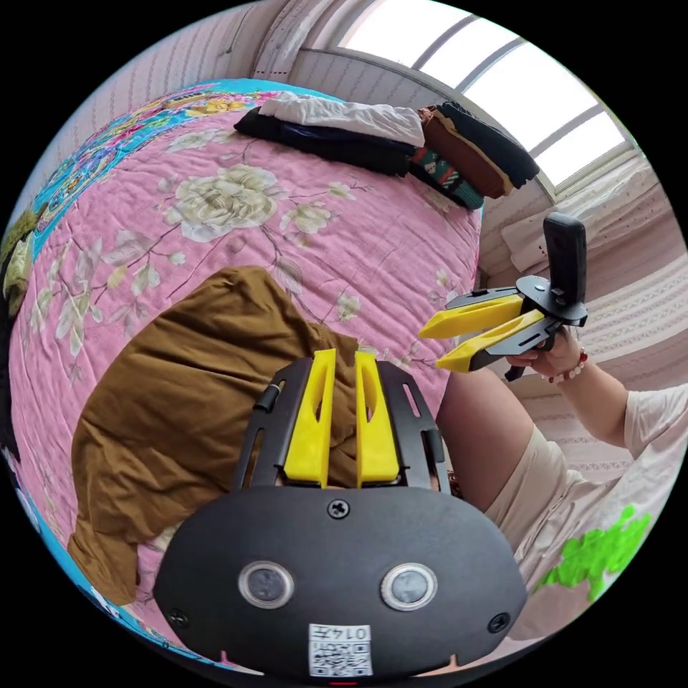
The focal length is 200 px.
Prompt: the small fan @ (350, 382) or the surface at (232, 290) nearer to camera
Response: Can't see any small fan

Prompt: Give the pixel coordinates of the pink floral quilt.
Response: (358, 244)

